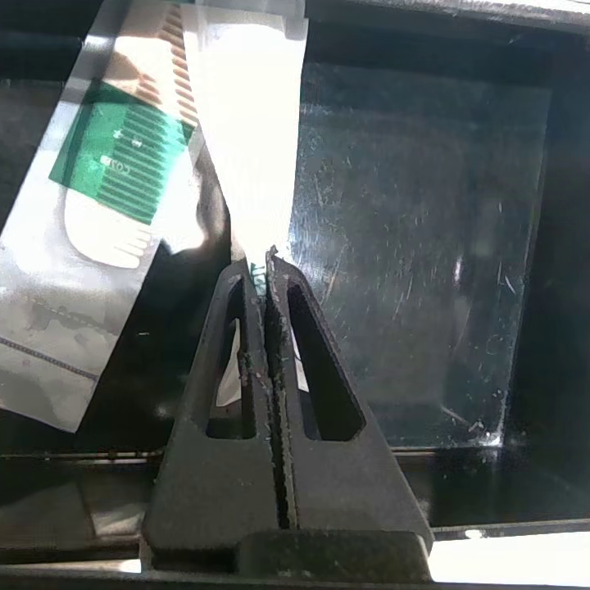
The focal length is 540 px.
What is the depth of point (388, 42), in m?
0.144
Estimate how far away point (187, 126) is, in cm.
14.1
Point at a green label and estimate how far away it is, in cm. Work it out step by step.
Location: (126, 142)
Endpoints: (71, 128), (170, 175)
Size in pixels = sqrt((170 - 71)^2 + (175 - 128)^2) = 110 px
Real size: about 2.8 cm
Distance = focal length * real size / size in pixels = 540 * 2.8 / 110 = 13.7 cm
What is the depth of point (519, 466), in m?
0.168
